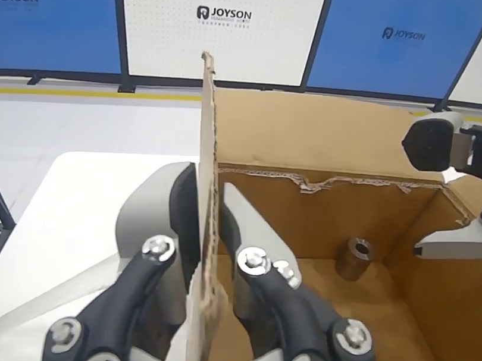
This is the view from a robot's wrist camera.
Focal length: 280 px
- Sanity check: how long is the cylinder at pixel [357, 257] really? Use mm.
- 57 mm
